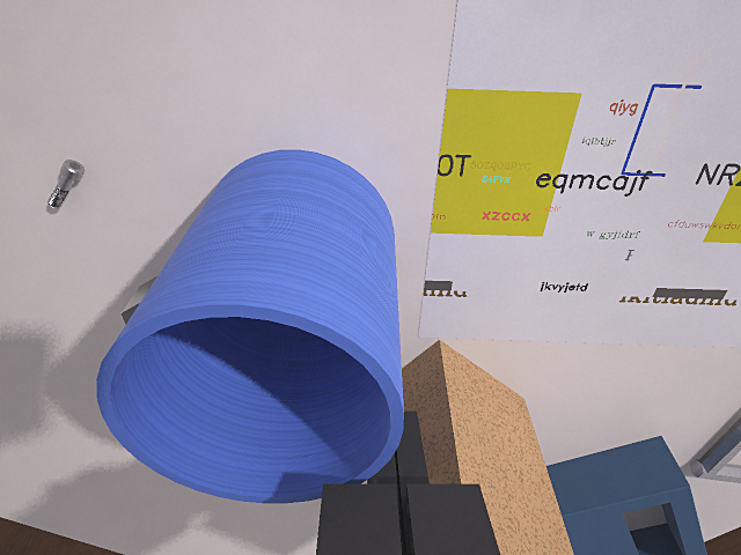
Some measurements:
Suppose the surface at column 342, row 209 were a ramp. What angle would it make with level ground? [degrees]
90 degrees

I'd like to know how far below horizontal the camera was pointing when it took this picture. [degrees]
55 degrees

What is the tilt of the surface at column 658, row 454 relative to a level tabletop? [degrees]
90 degrees

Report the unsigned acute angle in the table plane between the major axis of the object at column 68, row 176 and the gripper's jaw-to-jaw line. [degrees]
50 degrees

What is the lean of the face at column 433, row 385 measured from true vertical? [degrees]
0 degrees

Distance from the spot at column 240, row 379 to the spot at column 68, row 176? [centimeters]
8.6 centimeters

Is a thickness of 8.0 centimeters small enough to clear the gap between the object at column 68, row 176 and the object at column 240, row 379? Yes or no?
no

